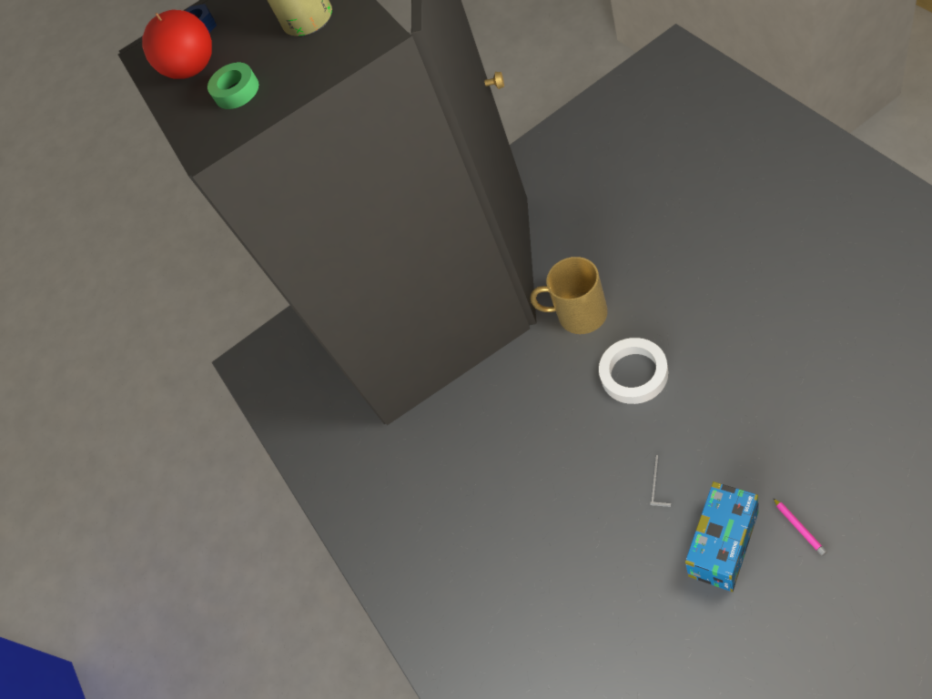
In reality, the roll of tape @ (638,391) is 0.1 m wide.
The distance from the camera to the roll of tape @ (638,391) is 1.5 m.
